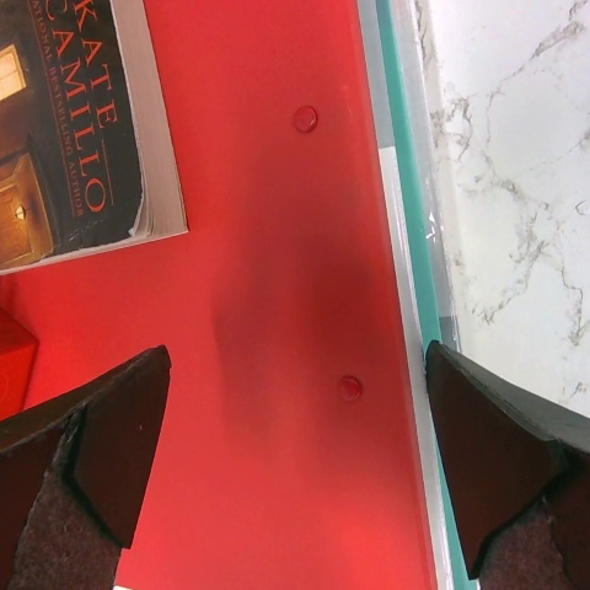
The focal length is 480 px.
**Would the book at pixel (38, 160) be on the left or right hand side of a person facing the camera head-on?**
right

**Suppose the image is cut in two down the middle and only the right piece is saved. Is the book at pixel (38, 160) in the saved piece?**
no

